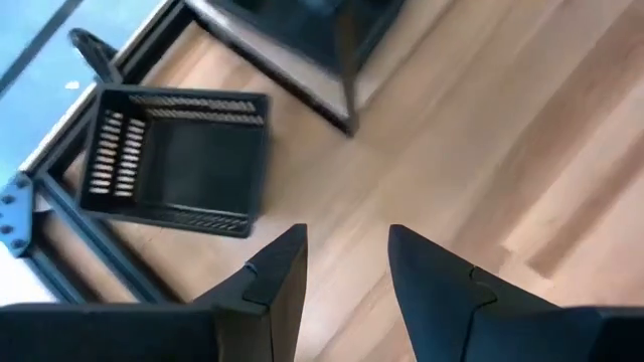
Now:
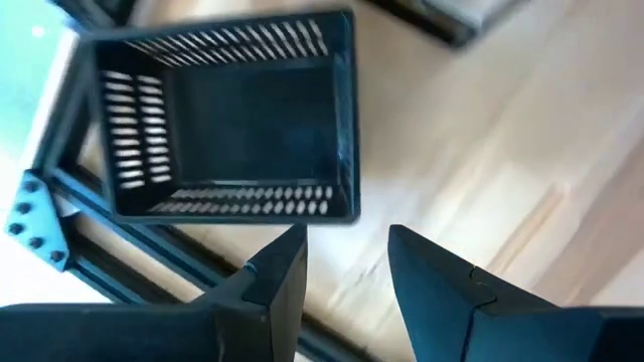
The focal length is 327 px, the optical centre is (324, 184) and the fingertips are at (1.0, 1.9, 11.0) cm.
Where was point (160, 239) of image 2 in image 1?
[105, 238]
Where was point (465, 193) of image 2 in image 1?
[351, 235]
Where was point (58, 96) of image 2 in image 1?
[67, 123]
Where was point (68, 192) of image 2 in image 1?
[48, 193]
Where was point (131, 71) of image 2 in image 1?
[126, 114]
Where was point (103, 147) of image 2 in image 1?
[87, 159]
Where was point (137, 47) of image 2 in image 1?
[134, 99]
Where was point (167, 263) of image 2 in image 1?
[107, 263]
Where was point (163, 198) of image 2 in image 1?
[121, 205]
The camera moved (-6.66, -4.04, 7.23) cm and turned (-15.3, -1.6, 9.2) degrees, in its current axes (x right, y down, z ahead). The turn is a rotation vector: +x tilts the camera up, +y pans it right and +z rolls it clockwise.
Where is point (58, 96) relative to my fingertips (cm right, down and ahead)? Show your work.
In image 1: (67, 123)
Lens distortion: small
Corrected for the turn = (67, 123) rotated by (15.3, 1.6, -9.2) degrees = (50, 74)
Parallax in y = 74 - 96 = -22 px
Pixels from centre = 74 - 184 = -110 px
Depth = (focal length × move down - pixels from centre × move ahead) / parallax = (327 × (-4.04) - (-110) × 7.23) / (-22) = (-1321.08 - (-795.3)) / (-22) = -525.78 / (-22) = 23.9 cm
Right of the camera ≈ -19.7 cm
Down from the camera ≈ -6.6 cm
From the fingertips = (right, down, depth) - fingertips = (-19.7, -6.6, 23.9) - (1.0, 1.9, 11.0) = (-20.7, -8.5, 12.9) cm
Would the fingertips close on that exact spot? no
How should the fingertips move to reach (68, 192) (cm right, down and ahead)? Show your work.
In image 1: (48, 193)
Lens distortion: small
Corrected for the turn = (48, 193) rotated by (15.3, 1.6, -9.2) degrees = (58, 149)
Parallax in y = 149 - 192 = -43 px
Pixels from centre = 149 - 184 = -35 px
Depth = (focal length × move down - pixels from centre × move ahead) / parallax = (327 × (-4.04) - (-35) × 7.23) / (-43) = (-1321.08 - (-253.05)) / (-43) = -1068.03 / (-43) = 24.8 cm
Right of the camera ≈ -19.6 cm
Down from the camera ≈ 0.6 cm
From the fingertips = (right, down, depth) - fingertips = (-19.6, 0.6, 24.8) - (1.0, 1.9, 11.0) = (-20.6, -1.3, 13.8) cm
Would the fingertips close on that exact spot? no
